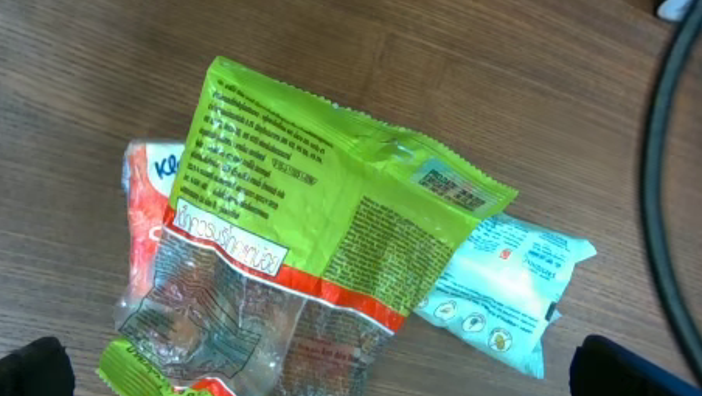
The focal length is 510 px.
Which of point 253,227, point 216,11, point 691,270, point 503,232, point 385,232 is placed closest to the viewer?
point 253,227

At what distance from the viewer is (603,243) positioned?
1.032 ft

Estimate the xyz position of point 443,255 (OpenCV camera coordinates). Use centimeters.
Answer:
(4.4, 2.7, 24.3)

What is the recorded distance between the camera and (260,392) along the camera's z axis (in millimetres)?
220

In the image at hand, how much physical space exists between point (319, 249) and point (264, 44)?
11.3 centimetres

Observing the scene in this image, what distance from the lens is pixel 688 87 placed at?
32.7 centimetres

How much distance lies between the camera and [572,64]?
0.995ft

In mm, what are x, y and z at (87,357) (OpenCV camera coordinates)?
(-127, 77, 237)

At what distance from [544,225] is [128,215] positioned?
0.756ft

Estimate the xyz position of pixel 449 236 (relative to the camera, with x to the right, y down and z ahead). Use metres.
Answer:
(0.047, 0.018, 0.243)

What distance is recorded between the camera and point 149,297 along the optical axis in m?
0.21

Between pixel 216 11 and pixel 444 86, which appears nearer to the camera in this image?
pixel 216 11

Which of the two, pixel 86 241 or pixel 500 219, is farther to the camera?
pixel 500 219

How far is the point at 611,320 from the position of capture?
0.32 meters

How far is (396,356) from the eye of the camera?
281mm

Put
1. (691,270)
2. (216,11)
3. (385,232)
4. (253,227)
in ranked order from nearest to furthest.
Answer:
(253,227) → (385,232) → (216,11) → (691,270)

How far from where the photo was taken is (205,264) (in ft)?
0.67

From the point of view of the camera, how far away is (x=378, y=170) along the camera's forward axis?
218 millimetres

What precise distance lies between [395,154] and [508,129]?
0.10 m

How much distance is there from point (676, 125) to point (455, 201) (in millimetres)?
185

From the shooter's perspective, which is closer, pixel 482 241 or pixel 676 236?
pixel 482 241

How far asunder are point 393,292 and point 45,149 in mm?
175

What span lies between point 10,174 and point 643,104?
1.164ft
